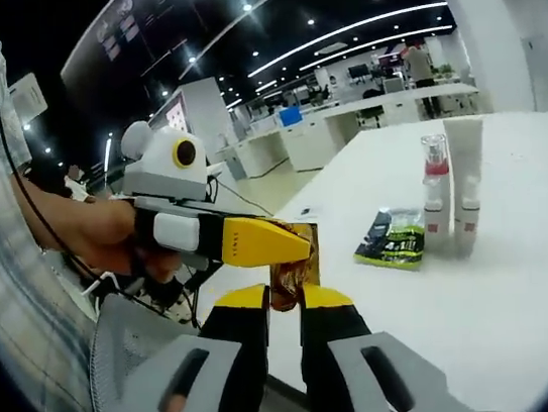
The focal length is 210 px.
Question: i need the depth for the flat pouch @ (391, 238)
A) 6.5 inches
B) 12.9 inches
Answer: B

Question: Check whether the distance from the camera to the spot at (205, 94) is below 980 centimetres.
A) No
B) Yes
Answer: B

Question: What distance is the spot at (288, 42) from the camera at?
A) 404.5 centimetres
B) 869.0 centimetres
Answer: A

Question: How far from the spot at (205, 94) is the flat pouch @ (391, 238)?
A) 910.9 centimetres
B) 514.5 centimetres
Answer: B

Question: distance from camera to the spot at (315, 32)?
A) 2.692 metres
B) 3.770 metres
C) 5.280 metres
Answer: B

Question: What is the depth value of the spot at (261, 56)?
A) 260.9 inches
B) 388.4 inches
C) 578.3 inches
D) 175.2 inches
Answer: D

